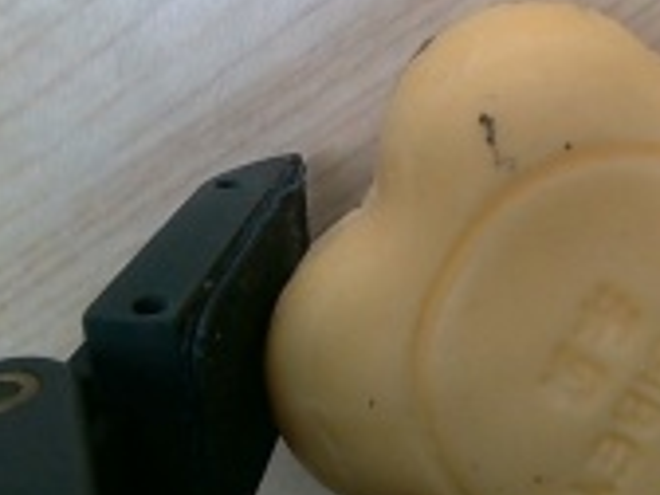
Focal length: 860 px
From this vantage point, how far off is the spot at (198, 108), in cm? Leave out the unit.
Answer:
10.9
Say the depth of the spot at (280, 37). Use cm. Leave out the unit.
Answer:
10.4
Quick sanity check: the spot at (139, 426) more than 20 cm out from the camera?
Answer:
no
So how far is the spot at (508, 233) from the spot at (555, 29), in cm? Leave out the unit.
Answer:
1.6
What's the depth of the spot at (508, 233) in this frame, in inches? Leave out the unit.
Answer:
2.5
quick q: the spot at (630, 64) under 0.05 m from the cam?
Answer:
no
